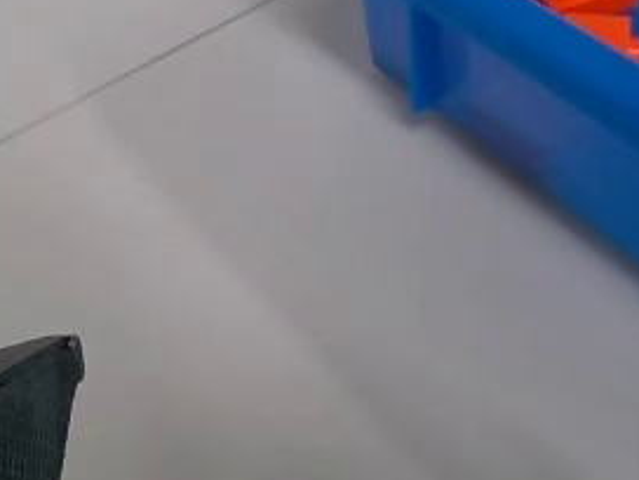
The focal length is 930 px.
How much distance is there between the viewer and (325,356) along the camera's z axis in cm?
20.7

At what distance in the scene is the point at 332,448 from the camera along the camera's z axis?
0.190 m

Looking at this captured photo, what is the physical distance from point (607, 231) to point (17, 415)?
0.543 ft

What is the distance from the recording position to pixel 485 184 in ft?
0.776

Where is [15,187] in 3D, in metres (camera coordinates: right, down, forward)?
(-0.084, -0.014, 0.254)

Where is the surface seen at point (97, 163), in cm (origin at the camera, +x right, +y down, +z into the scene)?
(-6.2, -2.1, 25.6)

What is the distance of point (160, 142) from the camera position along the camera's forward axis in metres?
0.259

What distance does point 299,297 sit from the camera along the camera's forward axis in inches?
8.63

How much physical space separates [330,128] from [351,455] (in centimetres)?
10.1

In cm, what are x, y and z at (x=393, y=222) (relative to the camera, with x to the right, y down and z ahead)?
(1.8, -0.4, 23.2)

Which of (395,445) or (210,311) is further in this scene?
(210,311)

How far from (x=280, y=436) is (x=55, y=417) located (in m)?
0.105

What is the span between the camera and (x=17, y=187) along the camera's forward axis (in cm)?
25.4

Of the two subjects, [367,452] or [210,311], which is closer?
[367,452]

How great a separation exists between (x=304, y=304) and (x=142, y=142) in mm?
76

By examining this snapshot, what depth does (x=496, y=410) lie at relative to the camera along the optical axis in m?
0.194

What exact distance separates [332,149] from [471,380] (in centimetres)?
8.1

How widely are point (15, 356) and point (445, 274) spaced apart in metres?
0.145

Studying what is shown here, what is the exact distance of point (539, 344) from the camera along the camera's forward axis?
204 millimetres

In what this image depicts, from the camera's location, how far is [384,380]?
201 mm
